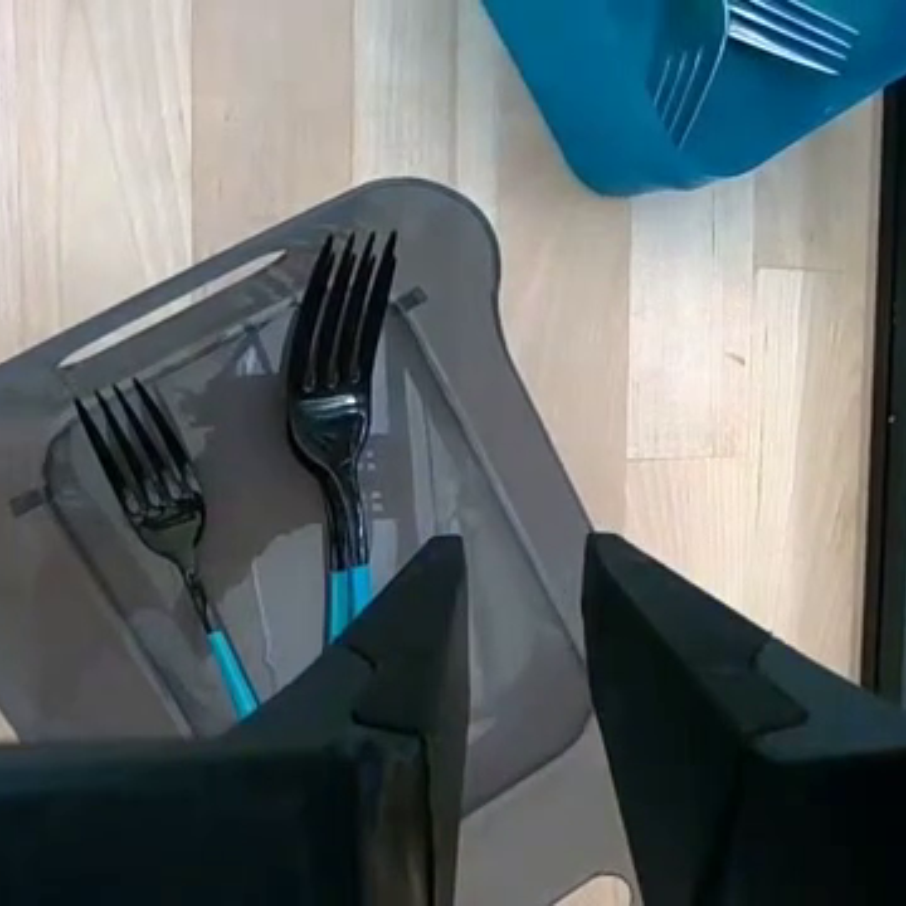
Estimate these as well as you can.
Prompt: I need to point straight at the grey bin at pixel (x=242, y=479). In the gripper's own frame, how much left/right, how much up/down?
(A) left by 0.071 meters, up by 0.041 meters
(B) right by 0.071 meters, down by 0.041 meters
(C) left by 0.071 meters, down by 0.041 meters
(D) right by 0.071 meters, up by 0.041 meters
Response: C

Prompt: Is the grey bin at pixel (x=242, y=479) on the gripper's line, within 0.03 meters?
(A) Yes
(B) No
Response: B

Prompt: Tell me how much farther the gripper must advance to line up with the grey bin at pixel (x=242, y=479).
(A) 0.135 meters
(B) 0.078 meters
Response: A

